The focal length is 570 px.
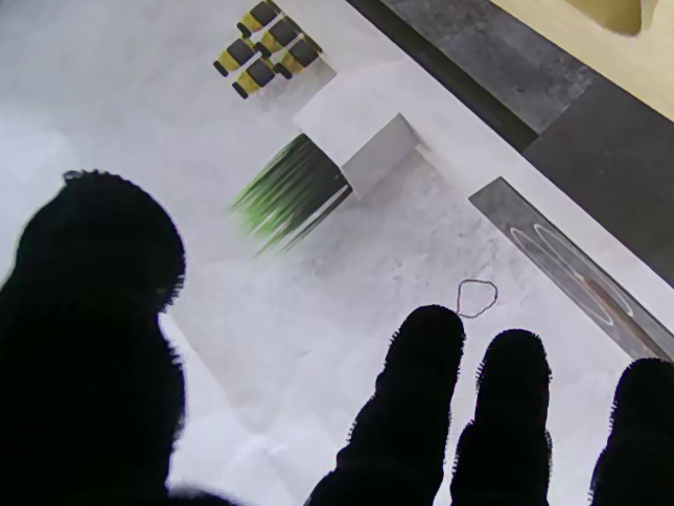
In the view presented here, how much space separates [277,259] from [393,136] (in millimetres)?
159

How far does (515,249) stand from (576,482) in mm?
184

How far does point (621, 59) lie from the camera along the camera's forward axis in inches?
13.16

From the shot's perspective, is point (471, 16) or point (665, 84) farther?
point (471, 16)

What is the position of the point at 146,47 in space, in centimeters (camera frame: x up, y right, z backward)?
(23.4, -21.1, -68.5)

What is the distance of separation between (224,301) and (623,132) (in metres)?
0.392

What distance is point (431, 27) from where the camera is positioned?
21.36 inches

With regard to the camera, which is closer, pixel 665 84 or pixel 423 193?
pixel 665 84

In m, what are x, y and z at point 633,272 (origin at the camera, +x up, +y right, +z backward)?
(-0.015, 0.232, -0.416)

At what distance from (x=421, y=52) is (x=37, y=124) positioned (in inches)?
18.69

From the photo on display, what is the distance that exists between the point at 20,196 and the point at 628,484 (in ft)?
2.466

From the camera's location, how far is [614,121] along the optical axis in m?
0.446

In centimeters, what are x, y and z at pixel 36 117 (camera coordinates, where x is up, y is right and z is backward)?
(16.2, -35.1, -74.1)

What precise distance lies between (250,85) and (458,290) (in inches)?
12.28

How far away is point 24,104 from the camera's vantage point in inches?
29.73

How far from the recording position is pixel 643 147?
1.416 ft

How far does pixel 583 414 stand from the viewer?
1.347 ft

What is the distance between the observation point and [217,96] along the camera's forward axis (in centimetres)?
62.8

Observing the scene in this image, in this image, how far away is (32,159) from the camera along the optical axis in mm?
728

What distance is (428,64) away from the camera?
1.757 feet

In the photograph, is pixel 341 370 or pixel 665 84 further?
pixel 341 370
